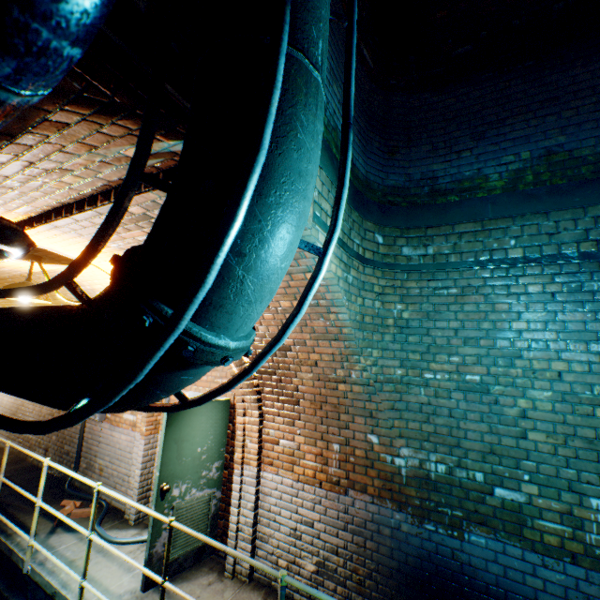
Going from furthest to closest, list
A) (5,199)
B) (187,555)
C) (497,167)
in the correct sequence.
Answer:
(187,555), (497,167), (5,199)

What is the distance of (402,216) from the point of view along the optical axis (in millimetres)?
3666

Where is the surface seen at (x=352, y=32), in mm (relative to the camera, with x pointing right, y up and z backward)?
(222, 1140, -1277)

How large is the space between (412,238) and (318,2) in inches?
114

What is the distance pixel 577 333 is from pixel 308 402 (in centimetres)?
282

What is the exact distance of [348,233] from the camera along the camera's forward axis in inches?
123

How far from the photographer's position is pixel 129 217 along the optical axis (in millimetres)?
2109

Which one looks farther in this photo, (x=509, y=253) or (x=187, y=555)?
(x=187, y=555)

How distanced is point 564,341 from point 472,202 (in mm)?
1686

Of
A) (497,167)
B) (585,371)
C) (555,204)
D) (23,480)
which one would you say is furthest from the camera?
(23,480)

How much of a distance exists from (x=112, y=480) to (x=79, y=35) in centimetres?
693

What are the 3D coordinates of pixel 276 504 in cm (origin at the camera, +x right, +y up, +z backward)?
(-31, -264, -386)

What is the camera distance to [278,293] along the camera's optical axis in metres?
3.23

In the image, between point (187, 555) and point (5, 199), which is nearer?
point (5, 199)

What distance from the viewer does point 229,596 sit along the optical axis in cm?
354

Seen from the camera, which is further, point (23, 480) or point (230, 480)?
point (23, 480)

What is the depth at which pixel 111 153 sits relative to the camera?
1.49m

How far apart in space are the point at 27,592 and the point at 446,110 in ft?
27.9

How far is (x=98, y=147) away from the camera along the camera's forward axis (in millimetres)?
1417

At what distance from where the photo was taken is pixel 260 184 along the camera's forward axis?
86 cm

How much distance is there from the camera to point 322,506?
3.58 metres

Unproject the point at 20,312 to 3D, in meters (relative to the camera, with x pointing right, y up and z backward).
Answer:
(-1.35, -0.06, -1.44)

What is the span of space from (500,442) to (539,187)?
2.59 m
